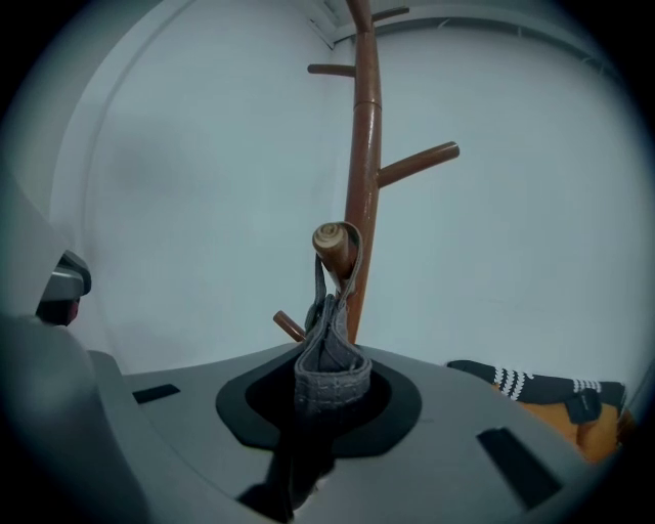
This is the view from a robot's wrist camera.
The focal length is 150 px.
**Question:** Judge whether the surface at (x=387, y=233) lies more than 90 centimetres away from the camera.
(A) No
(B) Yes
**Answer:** (A) No

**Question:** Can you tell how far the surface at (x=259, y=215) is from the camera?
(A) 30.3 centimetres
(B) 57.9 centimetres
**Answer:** (B) 57.9 centimetres

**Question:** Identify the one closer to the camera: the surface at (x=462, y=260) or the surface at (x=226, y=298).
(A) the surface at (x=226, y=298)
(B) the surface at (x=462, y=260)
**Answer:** (B) the surface at (x=462, y=260)

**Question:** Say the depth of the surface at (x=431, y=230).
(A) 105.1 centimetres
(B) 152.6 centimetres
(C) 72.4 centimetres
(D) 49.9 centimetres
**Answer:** (D) 49.9 centimetres

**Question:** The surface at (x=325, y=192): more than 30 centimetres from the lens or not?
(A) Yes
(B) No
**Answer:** (A) Yes

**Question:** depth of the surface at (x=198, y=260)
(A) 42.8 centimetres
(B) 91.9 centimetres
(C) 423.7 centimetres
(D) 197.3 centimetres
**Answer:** (A) 42.8 centimetres

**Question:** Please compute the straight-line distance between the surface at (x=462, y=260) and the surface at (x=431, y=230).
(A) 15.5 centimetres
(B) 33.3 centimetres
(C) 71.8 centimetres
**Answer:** (A) 15.5 centimetres

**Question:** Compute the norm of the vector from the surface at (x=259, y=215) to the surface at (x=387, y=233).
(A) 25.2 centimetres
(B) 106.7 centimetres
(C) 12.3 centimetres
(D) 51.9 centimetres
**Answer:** (D) 51.9 centimetres

